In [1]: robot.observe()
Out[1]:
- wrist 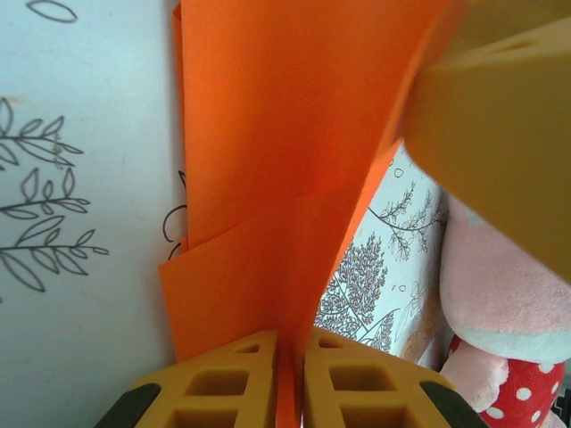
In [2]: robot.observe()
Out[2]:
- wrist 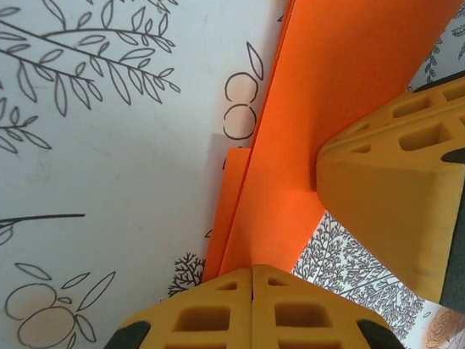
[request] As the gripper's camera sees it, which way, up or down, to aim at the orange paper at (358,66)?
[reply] Up
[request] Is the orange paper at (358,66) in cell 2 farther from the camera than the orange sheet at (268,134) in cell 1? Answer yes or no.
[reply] Yes
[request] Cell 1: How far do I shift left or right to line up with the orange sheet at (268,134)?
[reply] 0.5 cm to the left
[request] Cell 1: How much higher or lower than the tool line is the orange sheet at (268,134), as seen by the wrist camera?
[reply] 5.5 cm up
